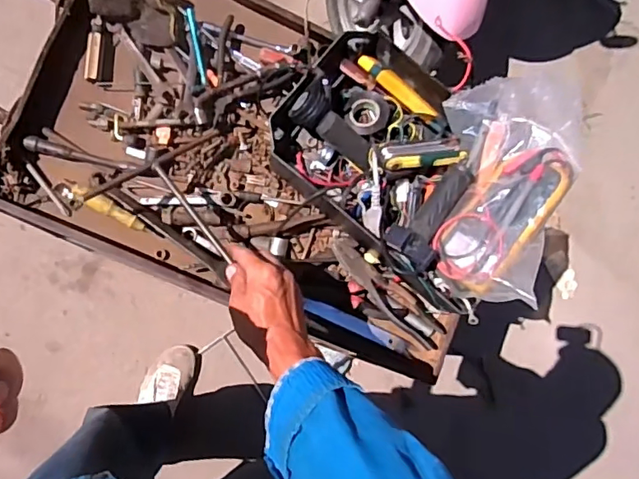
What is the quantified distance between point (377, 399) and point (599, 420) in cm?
61.5

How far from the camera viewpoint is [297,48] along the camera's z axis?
0.752 m

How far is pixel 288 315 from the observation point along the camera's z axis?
0.538 m

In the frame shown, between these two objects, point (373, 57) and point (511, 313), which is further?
point (511, 313)

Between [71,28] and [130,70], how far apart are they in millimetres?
83

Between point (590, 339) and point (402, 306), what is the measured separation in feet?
3.209

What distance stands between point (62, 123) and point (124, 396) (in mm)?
795

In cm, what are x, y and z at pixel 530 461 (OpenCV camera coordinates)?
(57.3, 61.5, 146.1)

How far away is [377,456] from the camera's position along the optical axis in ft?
1.335

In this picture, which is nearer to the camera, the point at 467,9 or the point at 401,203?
the point at 401,203

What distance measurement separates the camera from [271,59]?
746 mm

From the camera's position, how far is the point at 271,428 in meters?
0.480

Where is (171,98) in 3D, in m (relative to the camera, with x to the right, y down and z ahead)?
(-0.200, -0.185, 0.714)

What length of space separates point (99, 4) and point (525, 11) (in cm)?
128.3

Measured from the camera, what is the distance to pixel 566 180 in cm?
64.7

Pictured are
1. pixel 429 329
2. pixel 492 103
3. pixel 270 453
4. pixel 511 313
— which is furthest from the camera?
pixel 511 313

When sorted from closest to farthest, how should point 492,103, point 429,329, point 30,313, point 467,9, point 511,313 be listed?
point 492,103, point 429,329, point 467,9, point 30,313, point 511,313

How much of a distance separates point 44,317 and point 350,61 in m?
1.016

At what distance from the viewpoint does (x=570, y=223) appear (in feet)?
5.028

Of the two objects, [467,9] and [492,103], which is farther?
[467,9]

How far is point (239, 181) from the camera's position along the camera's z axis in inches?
28.95

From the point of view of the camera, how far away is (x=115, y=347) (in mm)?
1279

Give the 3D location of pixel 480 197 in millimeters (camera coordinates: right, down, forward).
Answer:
(192, -47, 666)
